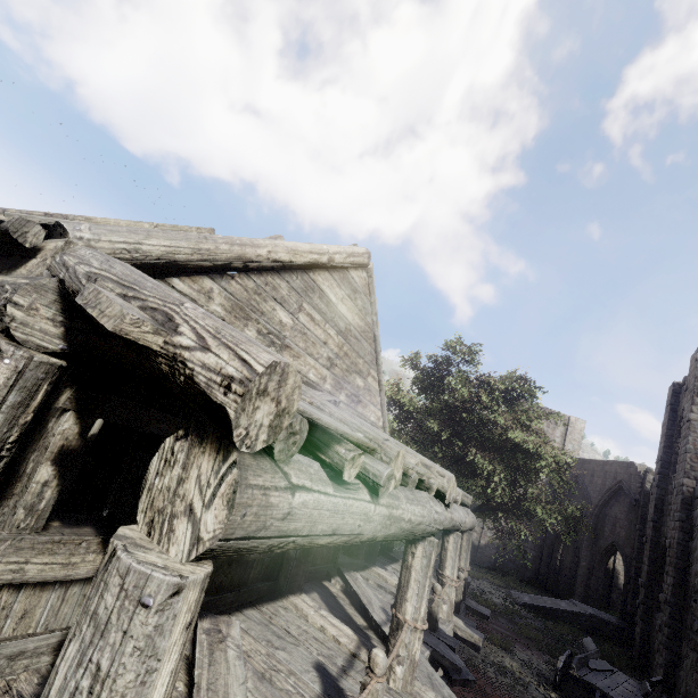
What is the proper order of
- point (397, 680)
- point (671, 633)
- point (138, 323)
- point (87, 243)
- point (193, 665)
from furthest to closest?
1. point (671, 633)
2. point (397, 680)
3. point (193, 665)
4. point (87, 243)
5. point (138, 323)

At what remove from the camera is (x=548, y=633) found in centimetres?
1621

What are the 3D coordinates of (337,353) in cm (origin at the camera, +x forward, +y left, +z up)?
(701, 23, -9)

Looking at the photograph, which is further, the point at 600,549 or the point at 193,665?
the point at 600,549

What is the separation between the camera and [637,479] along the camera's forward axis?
23063mm

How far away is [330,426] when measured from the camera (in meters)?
2.57

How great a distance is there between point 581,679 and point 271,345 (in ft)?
44.6

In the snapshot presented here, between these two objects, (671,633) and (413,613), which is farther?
(671,633)

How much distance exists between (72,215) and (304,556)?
5.42 m

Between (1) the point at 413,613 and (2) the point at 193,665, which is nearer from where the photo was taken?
(2) the point at 193,665

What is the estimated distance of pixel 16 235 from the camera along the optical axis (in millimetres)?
2764

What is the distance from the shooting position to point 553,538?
28.1m

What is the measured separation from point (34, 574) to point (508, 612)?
21.1m

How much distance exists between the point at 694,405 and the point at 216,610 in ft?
62.0

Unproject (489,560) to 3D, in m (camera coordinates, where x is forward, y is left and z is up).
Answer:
(27.57, -10.56, -16.02)

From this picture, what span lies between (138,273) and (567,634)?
23.4m

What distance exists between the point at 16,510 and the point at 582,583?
3115 centimetres

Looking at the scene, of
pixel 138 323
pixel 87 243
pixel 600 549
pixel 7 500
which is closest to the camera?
pixel 138 323

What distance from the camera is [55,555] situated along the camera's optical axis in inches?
112

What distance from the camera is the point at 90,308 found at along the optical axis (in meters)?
1.73

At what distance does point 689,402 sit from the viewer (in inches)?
610

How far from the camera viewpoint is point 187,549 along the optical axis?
1.48 meters

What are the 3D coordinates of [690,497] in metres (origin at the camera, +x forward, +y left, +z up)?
(13.98, -12.97, -5.64)
